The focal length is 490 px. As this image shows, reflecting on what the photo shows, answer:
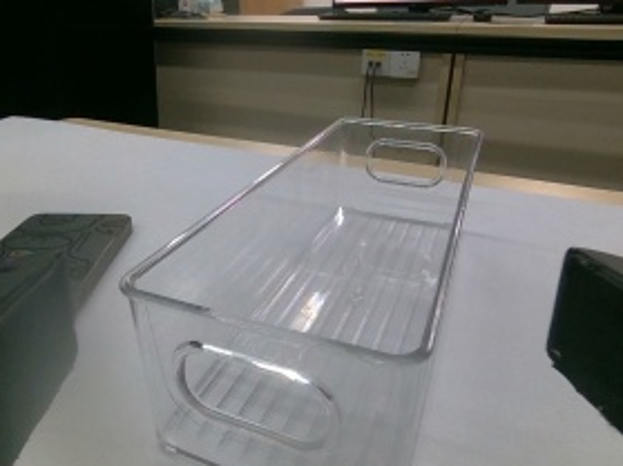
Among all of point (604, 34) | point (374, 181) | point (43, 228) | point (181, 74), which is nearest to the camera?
point (43, 228)

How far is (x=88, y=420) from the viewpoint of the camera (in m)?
0.19

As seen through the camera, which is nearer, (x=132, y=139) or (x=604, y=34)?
(x=132, y=139)

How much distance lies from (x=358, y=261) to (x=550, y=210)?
17.9cm

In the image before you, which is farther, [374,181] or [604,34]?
[604,34]

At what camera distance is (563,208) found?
0.40 m

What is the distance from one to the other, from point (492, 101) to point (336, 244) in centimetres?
128.9

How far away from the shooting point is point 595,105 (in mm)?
1377

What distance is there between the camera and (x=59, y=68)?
1475mm

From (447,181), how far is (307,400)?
0.686 ft

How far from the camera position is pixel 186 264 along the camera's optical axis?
186mm

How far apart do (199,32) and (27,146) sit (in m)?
0.95

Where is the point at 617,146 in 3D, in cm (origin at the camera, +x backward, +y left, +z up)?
(-140.3, -83.4, 23.9)

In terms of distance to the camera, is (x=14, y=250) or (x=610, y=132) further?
(x=610, y=132)

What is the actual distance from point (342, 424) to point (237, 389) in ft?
0.25

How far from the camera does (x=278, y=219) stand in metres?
0.27

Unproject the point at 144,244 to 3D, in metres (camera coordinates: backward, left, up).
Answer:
(-0.333, 0.118, -0.008)

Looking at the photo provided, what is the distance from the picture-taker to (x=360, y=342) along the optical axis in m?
0.25

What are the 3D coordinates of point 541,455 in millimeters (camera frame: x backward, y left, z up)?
(-191, -86, -84)

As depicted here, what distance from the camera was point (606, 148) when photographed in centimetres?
141.3

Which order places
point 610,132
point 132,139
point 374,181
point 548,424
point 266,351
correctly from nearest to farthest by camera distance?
point 266,351
point 548,424
point 374,181
point 132,139
point 610,132

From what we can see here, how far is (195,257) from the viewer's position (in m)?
0.19

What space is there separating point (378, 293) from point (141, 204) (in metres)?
0.22
